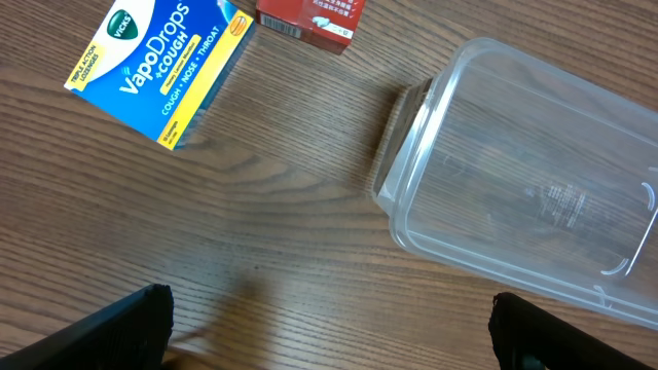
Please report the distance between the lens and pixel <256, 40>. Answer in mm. 262 millimeters
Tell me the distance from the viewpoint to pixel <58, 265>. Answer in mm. 267 millimeters
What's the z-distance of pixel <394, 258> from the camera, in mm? 308 millimeters
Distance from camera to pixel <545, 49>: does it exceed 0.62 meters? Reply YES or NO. NO
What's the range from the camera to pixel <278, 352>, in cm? 30.6 centimeters
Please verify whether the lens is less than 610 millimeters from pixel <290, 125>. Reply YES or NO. YES
